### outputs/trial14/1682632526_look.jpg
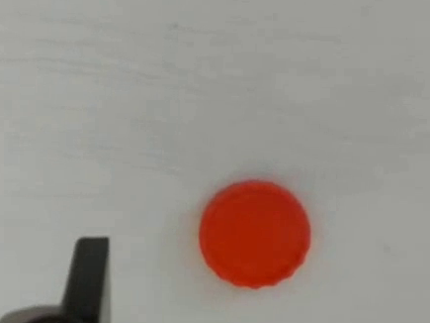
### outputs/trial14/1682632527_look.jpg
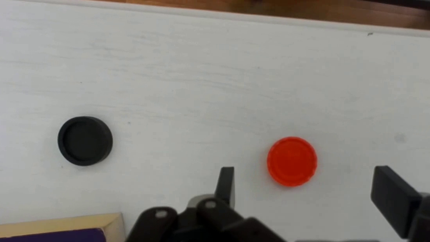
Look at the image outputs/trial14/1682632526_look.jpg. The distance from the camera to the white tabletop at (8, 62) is 0.21 meters.
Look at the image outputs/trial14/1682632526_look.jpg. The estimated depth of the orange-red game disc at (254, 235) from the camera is 0.21 meters.
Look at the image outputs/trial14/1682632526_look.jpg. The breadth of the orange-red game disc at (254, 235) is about 0.03 meters.
